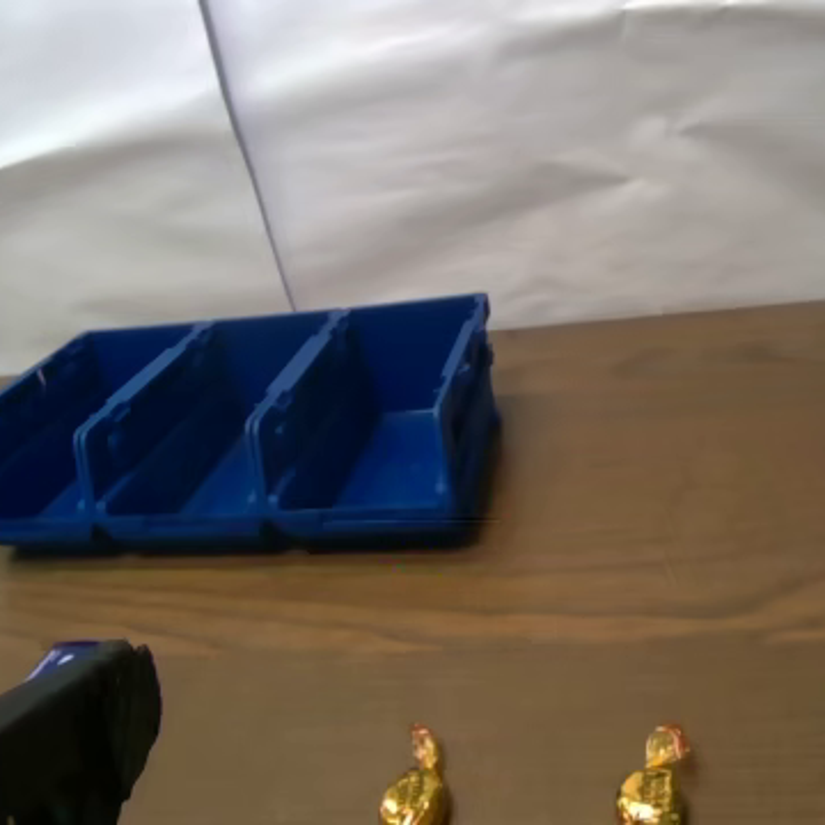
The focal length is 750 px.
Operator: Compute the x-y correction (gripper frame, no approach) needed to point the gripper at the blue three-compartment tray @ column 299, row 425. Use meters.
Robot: left 0.12, down 0.12
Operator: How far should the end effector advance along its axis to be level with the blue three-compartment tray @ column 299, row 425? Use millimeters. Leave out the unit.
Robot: 280
